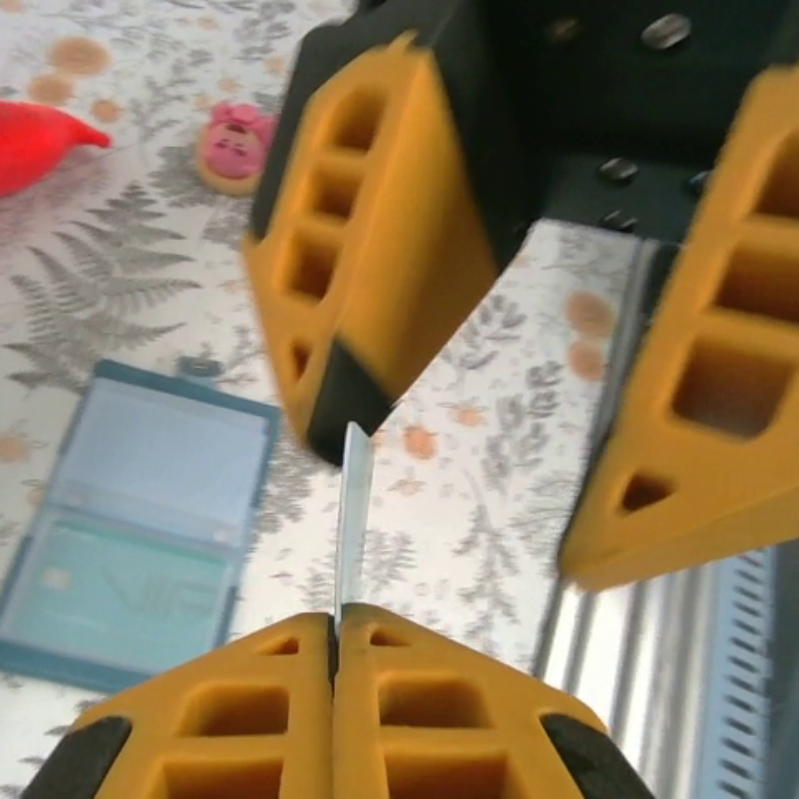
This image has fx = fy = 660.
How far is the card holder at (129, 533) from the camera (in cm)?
32.5
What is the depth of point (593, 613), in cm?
36.0
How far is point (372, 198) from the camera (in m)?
0.10
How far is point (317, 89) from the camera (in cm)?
10.7
